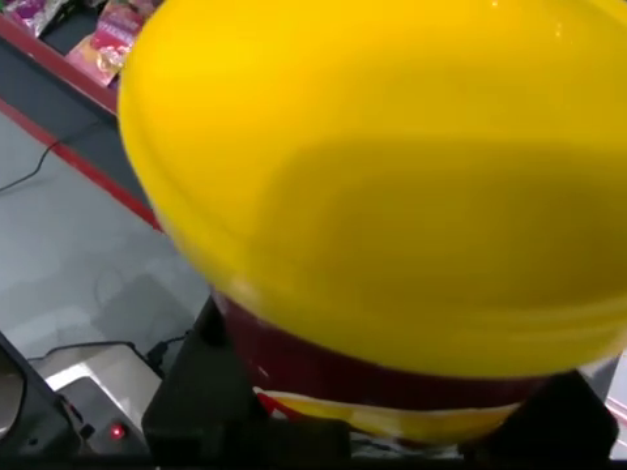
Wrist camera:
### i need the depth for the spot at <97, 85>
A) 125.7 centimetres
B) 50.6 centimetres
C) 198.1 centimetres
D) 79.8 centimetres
D

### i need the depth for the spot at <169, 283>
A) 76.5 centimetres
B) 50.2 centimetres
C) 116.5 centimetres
C

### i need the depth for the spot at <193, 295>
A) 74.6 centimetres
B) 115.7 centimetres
B

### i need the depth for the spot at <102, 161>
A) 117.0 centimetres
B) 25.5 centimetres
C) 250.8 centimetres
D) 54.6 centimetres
A

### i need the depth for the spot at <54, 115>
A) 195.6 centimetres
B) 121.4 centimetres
B

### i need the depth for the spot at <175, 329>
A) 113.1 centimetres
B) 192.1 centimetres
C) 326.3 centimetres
A

